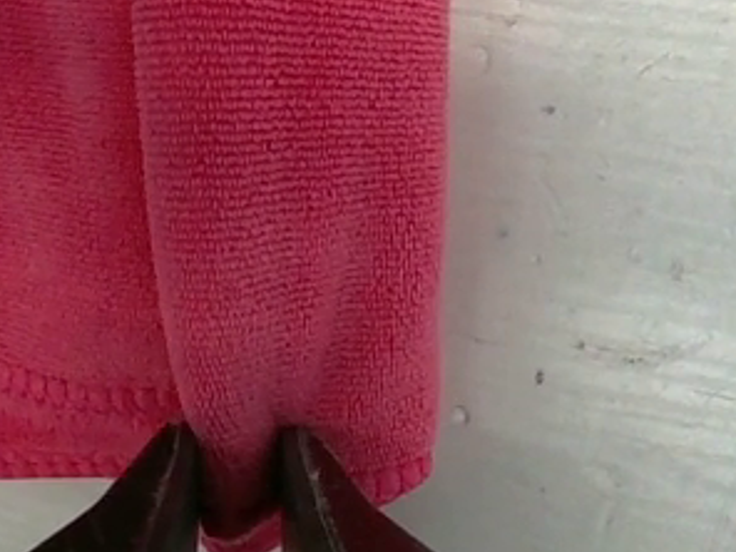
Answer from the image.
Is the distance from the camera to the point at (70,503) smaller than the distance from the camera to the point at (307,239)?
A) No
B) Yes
A)
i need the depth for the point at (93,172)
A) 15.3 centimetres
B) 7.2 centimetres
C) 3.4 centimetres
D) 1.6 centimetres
A)
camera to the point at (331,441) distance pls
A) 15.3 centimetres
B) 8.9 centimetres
A)
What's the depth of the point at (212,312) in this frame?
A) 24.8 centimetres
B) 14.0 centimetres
B)
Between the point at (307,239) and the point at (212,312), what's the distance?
1.7 centimetres
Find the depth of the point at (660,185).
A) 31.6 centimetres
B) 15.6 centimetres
B)
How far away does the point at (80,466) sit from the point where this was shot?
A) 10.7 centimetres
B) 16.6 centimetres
B)
